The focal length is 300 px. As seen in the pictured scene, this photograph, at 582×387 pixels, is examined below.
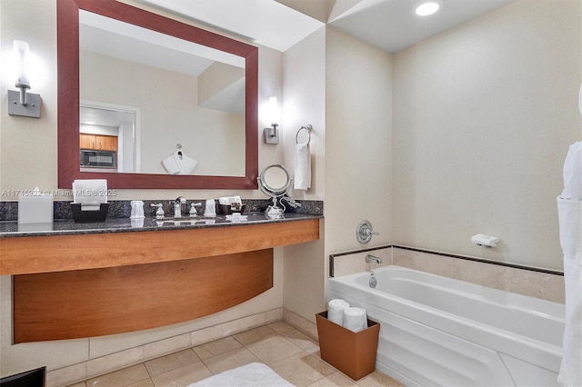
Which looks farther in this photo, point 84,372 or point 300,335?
point 300,335

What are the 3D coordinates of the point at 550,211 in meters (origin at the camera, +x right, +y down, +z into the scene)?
(1.54, 0.10, 1.80)

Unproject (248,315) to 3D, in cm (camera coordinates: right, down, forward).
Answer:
(-34, 98, 244)

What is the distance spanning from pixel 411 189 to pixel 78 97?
246 centimetres

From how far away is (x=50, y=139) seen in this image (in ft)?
5.63

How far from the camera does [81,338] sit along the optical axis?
1.76m

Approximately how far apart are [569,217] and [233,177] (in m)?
1.96

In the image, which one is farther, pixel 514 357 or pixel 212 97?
pixel 212 97

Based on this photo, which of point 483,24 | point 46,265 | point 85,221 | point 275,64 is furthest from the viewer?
point 275,64

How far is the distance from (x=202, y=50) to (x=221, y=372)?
219cm

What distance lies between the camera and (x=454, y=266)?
2.22m

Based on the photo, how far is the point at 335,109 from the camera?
2.29 meters

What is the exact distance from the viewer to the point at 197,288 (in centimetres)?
210

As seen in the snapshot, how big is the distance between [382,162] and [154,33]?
198 centimetres

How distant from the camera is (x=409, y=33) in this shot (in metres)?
2.35

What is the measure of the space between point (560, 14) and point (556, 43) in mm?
161

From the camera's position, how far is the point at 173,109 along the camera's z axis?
2.13m

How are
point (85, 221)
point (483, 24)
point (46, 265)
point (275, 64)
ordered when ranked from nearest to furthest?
1. point (46, 265)
2. point (85, 221)
3. point (483, 24)
4. point (275, 64)

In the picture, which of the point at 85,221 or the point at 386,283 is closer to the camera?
the point at 85,221

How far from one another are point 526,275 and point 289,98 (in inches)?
81.7

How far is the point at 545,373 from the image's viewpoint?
1.22 metres

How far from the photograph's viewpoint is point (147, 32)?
80.0 inches

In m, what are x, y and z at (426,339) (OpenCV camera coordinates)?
(0.71, 0.77, 1.61)
